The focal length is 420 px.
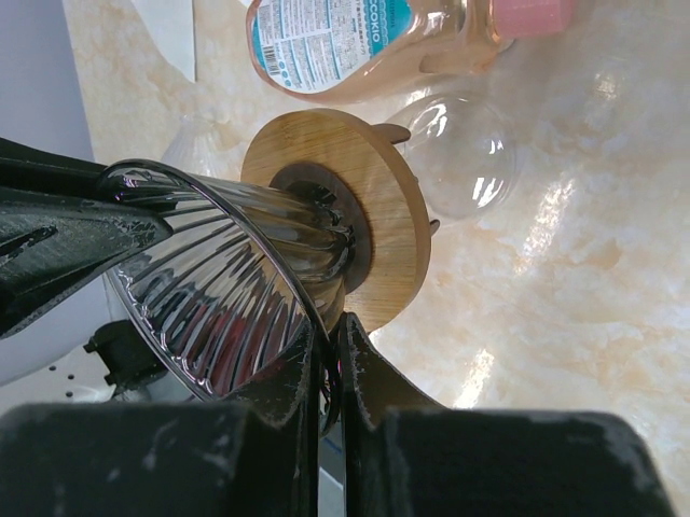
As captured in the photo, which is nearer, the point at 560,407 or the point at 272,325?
the point at 272,325

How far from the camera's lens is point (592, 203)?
0.24 m

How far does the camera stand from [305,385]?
0.08m

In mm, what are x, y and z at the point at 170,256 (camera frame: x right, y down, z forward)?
(-70, -2, 169)

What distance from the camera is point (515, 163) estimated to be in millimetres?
261

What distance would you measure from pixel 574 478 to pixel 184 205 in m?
0.15

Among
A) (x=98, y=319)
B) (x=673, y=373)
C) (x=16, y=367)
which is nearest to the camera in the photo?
(x=673, y=373)

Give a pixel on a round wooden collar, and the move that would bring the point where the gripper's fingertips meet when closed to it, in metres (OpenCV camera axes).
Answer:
[391,221], offset (0.021, -0.035, 0.008)

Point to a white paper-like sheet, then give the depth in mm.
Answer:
(173, 38), 422 mm

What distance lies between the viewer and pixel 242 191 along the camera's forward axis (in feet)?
0.47

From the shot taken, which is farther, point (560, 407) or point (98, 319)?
point (98, 319)

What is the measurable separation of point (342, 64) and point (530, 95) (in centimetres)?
11.2

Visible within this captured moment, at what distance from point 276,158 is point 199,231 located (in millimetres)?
45

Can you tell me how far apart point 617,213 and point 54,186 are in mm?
270

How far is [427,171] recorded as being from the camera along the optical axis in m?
0.30

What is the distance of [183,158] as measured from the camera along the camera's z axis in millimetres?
492

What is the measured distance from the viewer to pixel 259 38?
0.28 metres

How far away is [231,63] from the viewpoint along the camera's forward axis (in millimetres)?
384

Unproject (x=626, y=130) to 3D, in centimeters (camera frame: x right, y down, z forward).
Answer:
(14.8, -6.9, 21.9)
